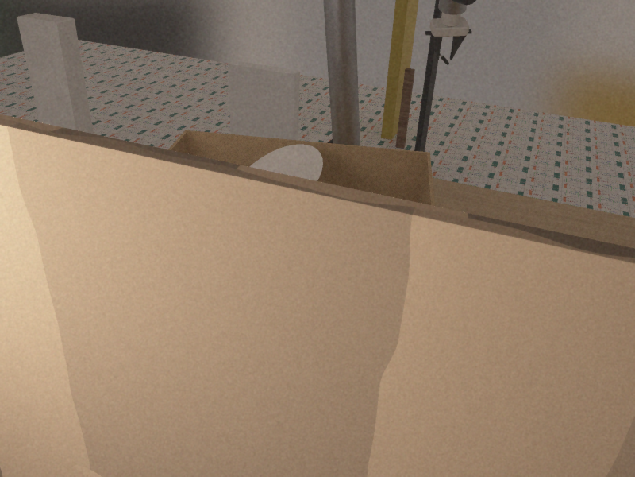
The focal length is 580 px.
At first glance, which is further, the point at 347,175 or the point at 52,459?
the point at 347,175

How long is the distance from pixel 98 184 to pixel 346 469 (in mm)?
352

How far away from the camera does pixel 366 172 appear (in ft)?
4.68

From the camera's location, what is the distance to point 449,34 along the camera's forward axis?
5.169 ft

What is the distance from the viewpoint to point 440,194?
168.9cm

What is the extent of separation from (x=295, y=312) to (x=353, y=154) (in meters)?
0.96

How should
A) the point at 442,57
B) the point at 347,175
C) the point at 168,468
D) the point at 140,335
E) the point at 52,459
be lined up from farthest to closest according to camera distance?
the point at 442,57 → the point at 347,175 → the point at 52,459 → the point at 168,468 → the point at 140,335

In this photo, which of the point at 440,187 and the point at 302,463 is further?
the point at 440,187

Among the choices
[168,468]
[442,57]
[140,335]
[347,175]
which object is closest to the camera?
[140,335]

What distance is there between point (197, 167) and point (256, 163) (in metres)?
0.95

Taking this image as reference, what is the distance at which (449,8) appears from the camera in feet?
4.98

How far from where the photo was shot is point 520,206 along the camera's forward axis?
5.406 feet

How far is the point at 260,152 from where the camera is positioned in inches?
56.54

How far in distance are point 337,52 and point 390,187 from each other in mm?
347

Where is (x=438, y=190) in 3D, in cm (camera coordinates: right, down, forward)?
(35.5, -14.1, 171.1)

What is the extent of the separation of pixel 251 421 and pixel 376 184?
3.079 feet

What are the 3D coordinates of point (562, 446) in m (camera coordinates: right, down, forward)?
(0.191, 0.162, 0.455)

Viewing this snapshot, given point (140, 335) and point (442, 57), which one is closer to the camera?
point (140, 335)

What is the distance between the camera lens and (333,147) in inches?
55.31

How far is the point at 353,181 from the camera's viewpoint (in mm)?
1445

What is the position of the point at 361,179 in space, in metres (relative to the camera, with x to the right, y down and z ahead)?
(0.109, -0.146, 1.439)

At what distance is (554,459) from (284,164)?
99.5 cm

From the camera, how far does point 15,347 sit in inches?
26.71
